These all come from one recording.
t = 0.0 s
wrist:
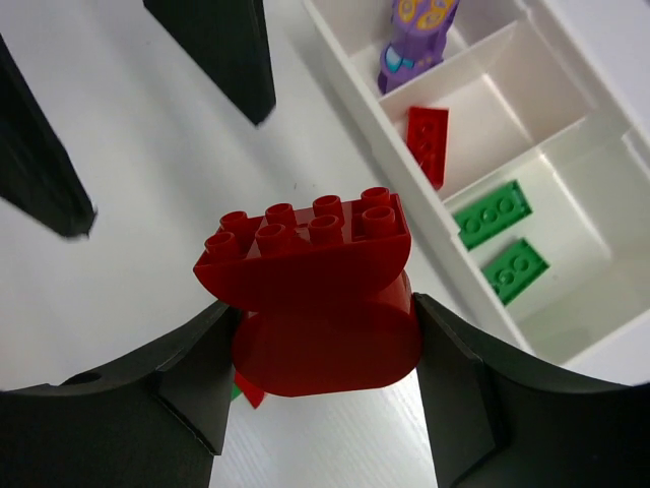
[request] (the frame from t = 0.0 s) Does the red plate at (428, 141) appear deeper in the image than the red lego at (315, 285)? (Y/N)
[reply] Y
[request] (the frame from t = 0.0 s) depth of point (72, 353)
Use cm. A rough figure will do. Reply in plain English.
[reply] 34 cm, roughly.
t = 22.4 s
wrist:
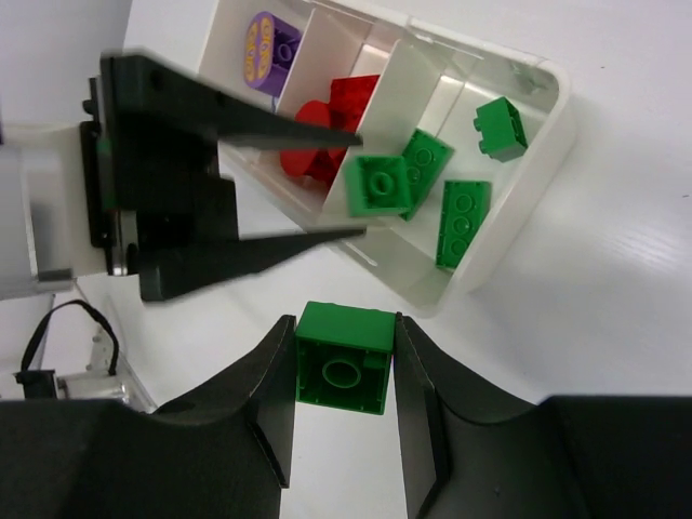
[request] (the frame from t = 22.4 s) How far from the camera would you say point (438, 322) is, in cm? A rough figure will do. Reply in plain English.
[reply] 33 cm, roughly.
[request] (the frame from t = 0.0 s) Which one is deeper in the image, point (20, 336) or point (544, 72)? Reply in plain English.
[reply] It's point (20, 336).
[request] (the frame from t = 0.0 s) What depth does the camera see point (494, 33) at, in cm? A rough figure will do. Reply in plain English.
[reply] Close to 29 cm.
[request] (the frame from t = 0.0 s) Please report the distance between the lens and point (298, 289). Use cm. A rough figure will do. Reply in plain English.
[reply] The depth is 12 cm.
